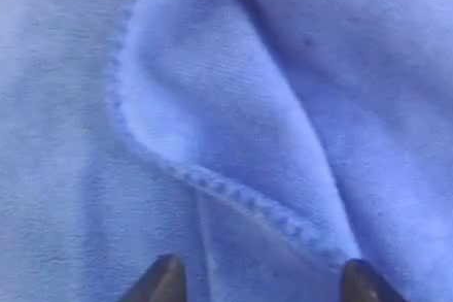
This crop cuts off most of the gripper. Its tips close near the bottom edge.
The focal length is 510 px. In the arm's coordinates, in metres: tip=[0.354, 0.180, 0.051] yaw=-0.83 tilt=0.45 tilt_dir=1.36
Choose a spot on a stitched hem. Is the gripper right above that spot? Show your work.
Stitched hem: at (242, 198)
Spot straight below the gripper: (283, 273)
Error right in the picture ≈ -0.011 m
Error up in the picture ≈ 0.021 m
Picture right, in the arm's axes = (cos(yaw), sin(yaw)) = (cos(-0.83), sin(-0.83)) = (0.675, -0.738)
Picture up, in the arm's axes = (-sin(yaw), cos(yaw)) = (0.738, 0.675)
Move = error right × picture right + error up × picture up = -0.011 × (0.675, -0.738) + 0.021 × (0.738, 0.675) = (0.008, 0.022) m
New position = tip + move = (0.354, 0.180) + (0.008, 0.022) = (0.362, 0.202) m
Distance to move = √(0.008² + 0.022²) = 0.023 m
Lined up (within 0.02 m)? 0.023 ≥ 0.02, so no
